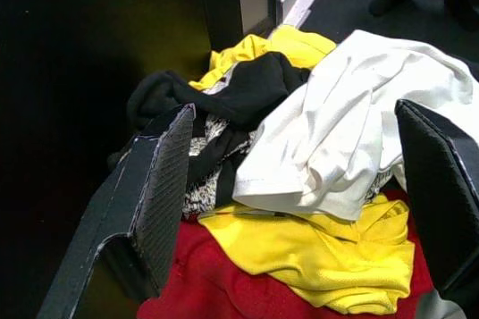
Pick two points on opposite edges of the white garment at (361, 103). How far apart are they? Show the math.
True span ≈ 13.3 cm
Endpoints: (351, 35), (375, 189)
Span in the image = √((375 - 351)² + (189 - 35)²) = 156 px
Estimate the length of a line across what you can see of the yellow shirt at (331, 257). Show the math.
True span ≈ 14.6 cm
Endpoints: (238, 265), (413, 251)
Span in the image = √((413 - 238)² + (265 - 251)²) = 176 px
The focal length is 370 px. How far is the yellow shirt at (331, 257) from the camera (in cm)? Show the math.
Depth = focal length · true span / span in the image = 370 · 14.6 / 176 = 30.7 cm
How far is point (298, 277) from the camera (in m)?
0.273
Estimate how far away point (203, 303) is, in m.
0.303
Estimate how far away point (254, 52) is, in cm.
43.2
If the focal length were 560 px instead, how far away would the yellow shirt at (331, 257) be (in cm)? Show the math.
Depth = focal length · true span / span in the image = 560 · 14.6 / 176 = 46.5 cm
